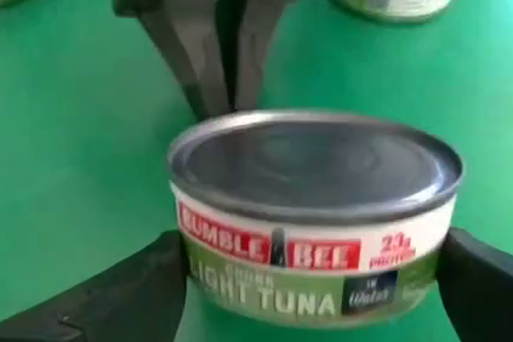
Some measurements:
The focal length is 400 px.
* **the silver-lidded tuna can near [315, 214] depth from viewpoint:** 82 mm.
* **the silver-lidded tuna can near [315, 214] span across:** 68 mm.
